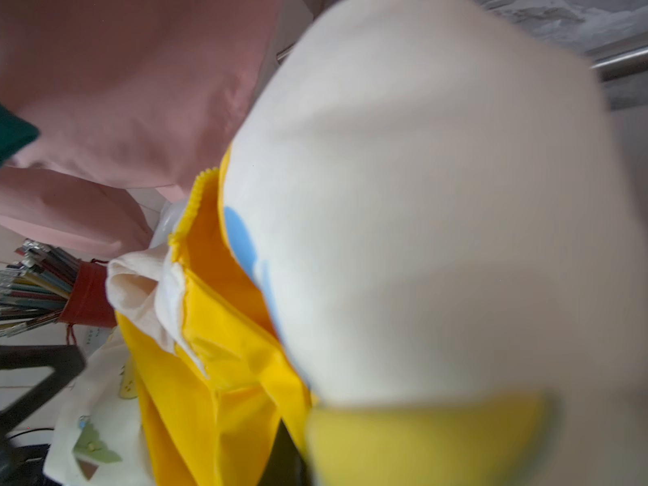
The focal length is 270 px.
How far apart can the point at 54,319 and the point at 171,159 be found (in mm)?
335

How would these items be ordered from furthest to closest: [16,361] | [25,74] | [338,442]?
[25,74] → [16,361] → [338,442]

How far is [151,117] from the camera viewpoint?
0.22 meters

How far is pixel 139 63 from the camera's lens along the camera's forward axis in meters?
0.21

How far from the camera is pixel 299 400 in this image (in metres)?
0.07

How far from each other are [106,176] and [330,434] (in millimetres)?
256

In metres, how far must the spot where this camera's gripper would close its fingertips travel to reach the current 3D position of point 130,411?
0.13

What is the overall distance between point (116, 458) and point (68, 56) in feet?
0.81

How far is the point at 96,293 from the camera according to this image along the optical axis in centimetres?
38.7

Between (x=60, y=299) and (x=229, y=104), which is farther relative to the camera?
(x=60, y=299)

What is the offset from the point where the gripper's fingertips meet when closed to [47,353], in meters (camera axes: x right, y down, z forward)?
(-0.160, 0.012, 0.058)

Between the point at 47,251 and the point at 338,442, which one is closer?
the point at 338,442

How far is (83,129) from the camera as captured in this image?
0.20 m

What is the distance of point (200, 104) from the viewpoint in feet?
0.76

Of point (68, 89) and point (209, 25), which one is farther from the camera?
point (209, 25)

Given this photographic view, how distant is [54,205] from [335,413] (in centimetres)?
31.4

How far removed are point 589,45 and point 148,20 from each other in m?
0.31

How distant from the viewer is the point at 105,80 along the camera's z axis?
0.650ft

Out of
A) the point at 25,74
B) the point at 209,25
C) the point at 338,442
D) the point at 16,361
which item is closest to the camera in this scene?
the point at 338,442

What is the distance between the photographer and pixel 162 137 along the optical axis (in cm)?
22.0

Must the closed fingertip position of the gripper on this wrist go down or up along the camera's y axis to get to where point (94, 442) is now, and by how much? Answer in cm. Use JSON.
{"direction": "down", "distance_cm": 5.7}

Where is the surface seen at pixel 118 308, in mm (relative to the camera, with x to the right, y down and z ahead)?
(-118, 35, 150)

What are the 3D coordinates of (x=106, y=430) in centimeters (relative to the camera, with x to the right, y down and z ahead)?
(-12.5, 10.1, 15.0)

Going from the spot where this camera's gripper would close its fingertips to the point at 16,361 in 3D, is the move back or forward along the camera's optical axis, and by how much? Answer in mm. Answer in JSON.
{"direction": "forward", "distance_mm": 53}

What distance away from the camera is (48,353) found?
0.503 feet

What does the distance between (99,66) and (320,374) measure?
0.855 feet

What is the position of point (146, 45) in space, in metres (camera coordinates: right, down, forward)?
(-0.142, -0.147, 0.207)
